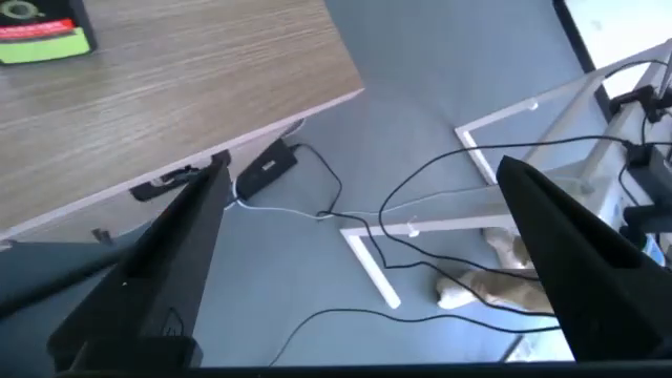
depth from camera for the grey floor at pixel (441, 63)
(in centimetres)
The depth is 148.9 cm.
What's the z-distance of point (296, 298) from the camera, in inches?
Maybe 41.5 in.
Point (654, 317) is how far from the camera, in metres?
Maybe 0.063 m.
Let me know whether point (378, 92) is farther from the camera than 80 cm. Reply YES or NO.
YES
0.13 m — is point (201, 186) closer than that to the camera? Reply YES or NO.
YES
